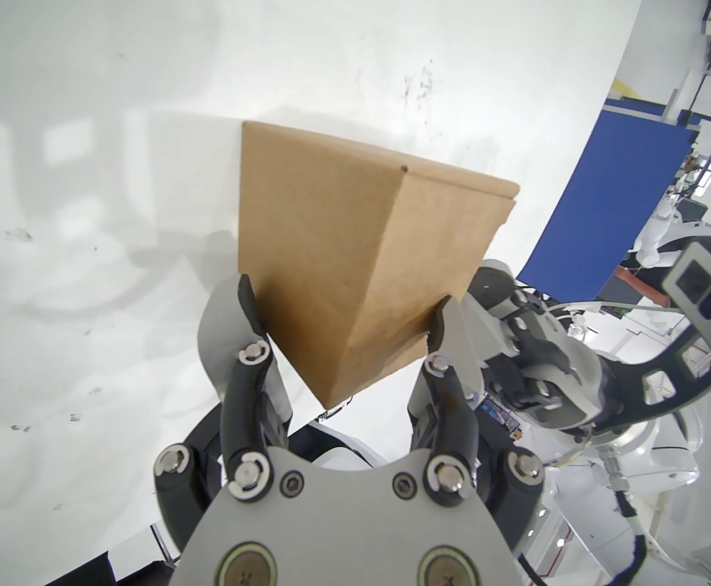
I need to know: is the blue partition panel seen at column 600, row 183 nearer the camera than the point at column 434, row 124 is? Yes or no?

no

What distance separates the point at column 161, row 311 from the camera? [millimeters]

120 mm

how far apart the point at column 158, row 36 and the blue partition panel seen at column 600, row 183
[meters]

1.077 m

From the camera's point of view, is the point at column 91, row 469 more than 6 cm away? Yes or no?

yes

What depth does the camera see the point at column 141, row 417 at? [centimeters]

14.2 cm

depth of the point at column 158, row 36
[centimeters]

7.3 cm

